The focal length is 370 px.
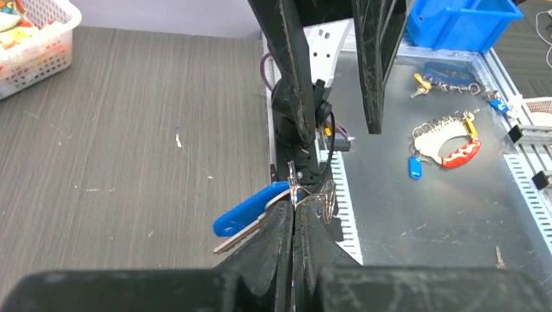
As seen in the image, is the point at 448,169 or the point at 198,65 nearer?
the point at 448,169

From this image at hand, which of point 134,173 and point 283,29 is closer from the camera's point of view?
point 283,29

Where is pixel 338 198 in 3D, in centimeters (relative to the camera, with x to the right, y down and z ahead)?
(10.4, 7.0, 60.4)

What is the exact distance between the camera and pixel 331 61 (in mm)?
516

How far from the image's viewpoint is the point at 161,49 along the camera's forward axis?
0.759 meters

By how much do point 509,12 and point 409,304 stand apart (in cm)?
102.1

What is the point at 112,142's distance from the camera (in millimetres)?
612

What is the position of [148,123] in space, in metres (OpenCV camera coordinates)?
(-0.217, -0.056, 0.646)

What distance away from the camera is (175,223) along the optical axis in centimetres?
54.5

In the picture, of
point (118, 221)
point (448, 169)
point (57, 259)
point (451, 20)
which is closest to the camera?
point (57, 259)

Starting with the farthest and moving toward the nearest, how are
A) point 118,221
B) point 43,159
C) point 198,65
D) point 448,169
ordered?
1. point 198,65
2. point 448,169
3. point 43,159
4. point 118,221

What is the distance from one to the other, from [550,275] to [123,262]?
651mm

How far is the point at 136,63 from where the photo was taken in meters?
0.725

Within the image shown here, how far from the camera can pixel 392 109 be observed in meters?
0.743

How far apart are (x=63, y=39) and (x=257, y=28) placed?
37.8cm

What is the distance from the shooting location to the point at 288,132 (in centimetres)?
62.1

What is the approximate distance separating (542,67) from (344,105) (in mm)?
2375

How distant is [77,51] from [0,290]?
44.8 centimetres

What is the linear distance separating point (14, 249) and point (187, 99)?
1.139ft

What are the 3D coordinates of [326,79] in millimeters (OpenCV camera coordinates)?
(73, -109, 526)

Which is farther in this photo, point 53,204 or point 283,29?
point 53,204

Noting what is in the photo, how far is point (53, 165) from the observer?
575 mm

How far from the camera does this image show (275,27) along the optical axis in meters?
0.165
